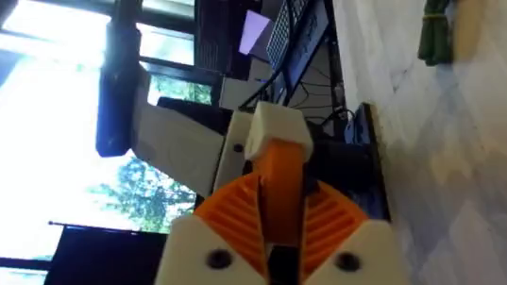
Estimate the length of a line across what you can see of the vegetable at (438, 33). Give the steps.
True size ≈ 3.1 cm
Edge pixels: (421, 33), (451, 33)
Apparent size = 451 - 421 = 30 px
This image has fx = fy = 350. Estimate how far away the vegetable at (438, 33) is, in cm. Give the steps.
Depth = focal length × true size / apparent size = 350 × 3.1 / 30 = 36.2 cm
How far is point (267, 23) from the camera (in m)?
1.630
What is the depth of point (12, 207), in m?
2.640
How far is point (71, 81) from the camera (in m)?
3.110
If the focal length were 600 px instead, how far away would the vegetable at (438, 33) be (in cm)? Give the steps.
Depth = focal length × true size / apparent size = 600 × 3.1 / 30 = 62.0 cm
